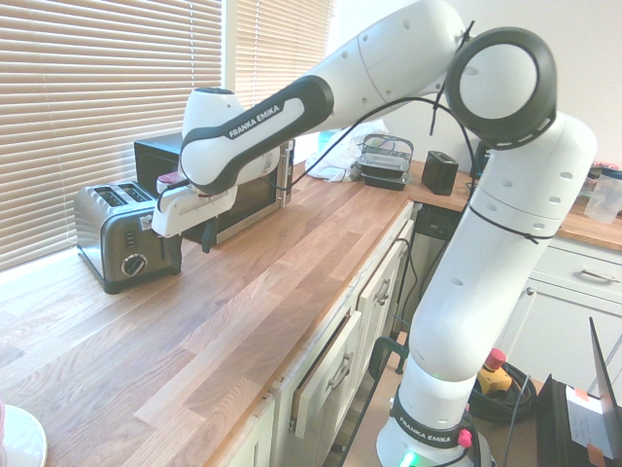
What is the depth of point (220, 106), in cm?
62.4
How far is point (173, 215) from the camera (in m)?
0.666
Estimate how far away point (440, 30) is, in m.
0.432
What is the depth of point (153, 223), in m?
0.674
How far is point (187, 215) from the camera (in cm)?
70.2
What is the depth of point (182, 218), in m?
0.692
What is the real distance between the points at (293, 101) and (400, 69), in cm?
13.6
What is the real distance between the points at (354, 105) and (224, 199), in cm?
39.0
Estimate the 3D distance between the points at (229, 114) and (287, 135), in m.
0.175
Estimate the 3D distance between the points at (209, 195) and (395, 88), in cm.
30.3
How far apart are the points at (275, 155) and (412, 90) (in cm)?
25.5
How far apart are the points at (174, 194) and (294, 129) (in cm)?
28.2
